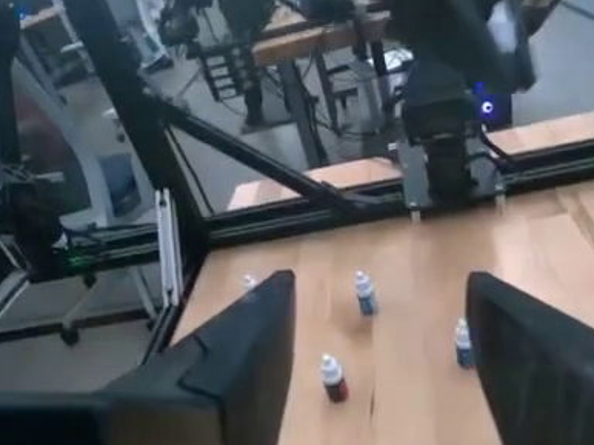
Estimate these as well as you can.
Going from the top of the image toward the bottom, which do you get to later: the white cap at x=331, y=374 or the blue bottle at x=362, y=282? the white cap
Using screen coordinates where y increases downward, is the dy needed to move a cursor from the white cap at x=331, y=374 to the blue bottle at x=362, y=282 positive or negative? negative
